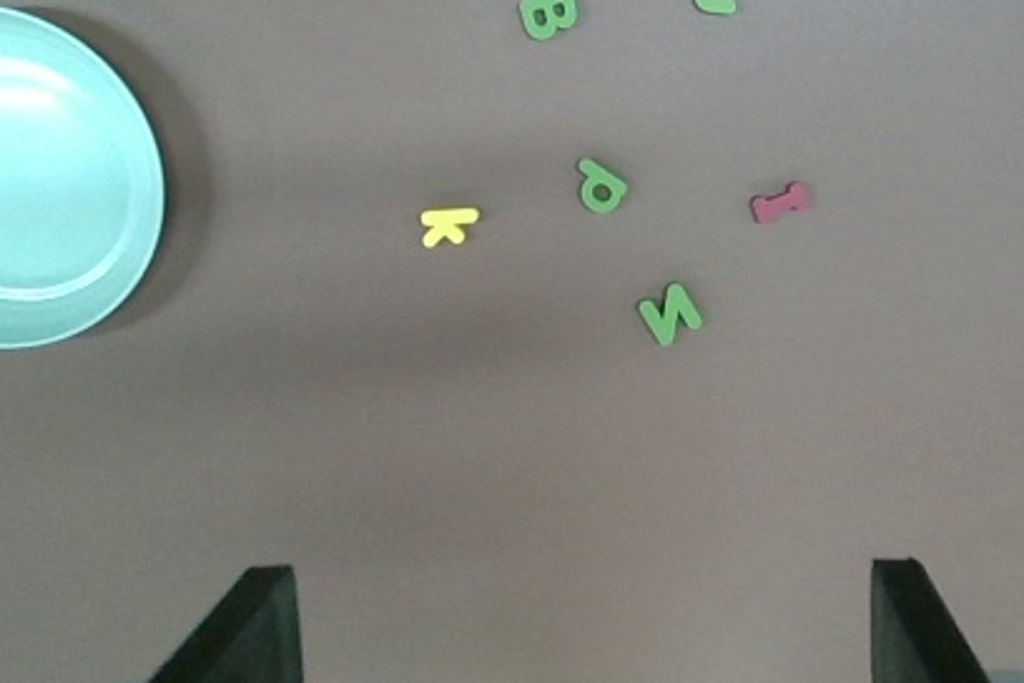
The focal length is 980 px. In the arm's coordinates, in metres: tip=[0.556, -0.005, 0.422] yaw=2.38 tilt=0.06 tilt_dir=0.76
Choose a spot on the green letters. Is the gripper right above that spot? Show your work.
Green letters: at (601, 187)
Spot straight below the gripper: (626, 196)
Offset right in the image ≈ -0.015 m
Offset up in the image ≈ 0.007 m
Image right, in the arm's axes = (cos(yaw), sin(yaw)) = (cos(2.38), sin(2.38)) = (-0.724, 0.690)
Image up, in the arm's axes = (-sin(yaw), cos(yaw)) = (-0.690, -0.724)
Move = offset right · image right + offset up · image up = -0.015 · (-0.724, 0.690) + 0.007 · (-0.690, -0.724) = (0.006, -0.015) m
Goal = tip + move = (0.556, -0.005) + (0.006, -0.015) = (0.562, -0.020) m
Length of the move = √(0.006² + (-0.015)²) = 0.016 m
Lined up (within 0.02 m)? 0.016 < 0.02, so yes
